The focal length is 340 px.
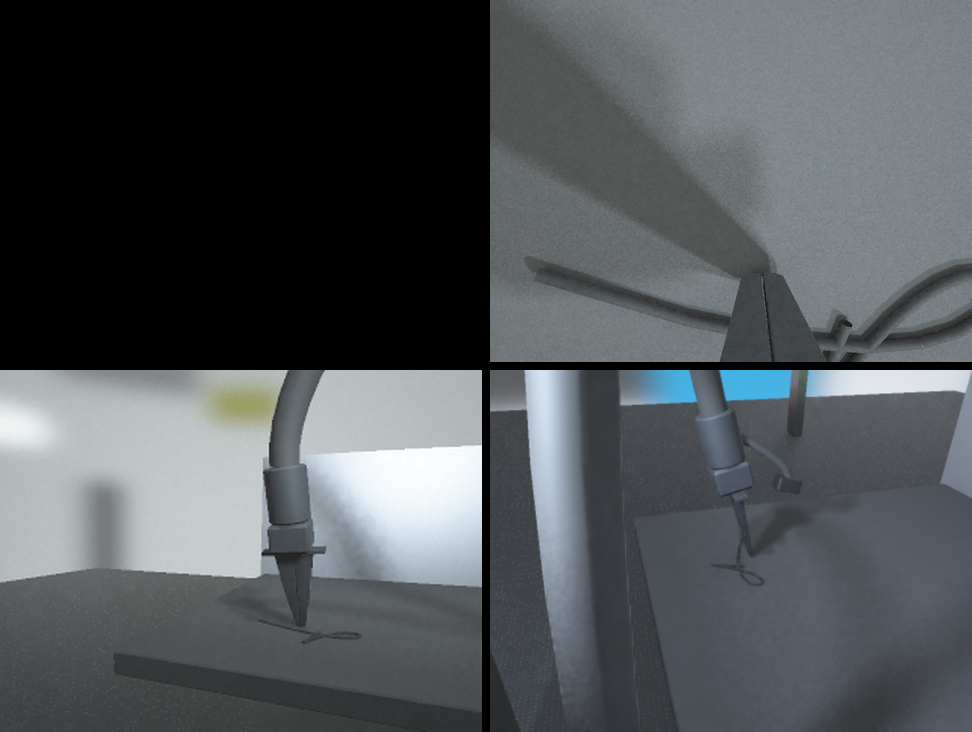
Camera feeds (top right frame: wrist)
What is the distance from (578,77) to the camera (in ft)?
0.325

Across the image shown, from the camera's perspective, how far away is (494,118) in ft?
0.328

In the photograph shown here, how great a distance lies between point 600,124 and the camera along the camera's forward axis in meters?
0.103

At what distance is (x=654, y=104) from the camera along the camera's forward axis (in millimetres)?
103

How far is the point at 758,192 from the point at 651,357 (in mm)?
71

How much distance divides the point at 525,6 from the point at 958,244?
15.7cm

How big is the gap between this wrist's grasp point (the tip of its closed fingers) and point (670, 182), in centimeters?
4.5

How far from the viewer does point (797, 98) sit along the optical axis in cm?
10.6

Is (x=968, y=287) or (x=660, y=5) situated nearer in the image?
(x=660, y=5)

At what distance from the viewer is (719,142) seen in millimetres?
107

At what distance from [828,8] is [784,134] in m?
0.038

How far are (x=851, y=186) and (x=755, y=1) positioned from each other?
0.211 ft

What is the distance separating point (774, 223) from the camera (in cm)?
11.5

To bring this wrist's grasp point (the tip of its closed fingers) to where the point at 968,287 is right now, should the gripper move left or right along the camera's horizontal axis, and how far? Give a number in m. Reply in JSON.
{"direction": "right", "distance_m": 0.078}

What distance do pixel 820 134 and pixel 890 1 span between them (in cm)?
4.3

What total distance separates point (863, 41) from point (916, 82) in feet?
0.071

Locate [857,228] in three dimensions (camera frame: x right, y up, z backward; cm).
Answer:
(4.4, -1.6, -11.8)

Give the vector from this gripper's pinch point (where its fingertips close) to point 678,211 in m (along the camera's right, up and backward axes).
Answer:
(-0.028, 0.023, 0.006)

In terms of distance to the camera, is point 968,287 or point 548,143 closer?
point 548,143

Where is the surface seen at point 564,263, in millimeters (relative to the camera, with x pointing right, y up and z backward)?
(-54, -27, -112)

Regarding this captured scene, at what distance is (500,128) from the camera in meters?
0.101

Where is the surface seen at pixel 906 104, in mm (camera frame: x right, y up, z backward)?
(56, 24, -109)

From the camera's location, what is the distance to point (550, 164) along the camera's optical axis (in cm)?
10.4
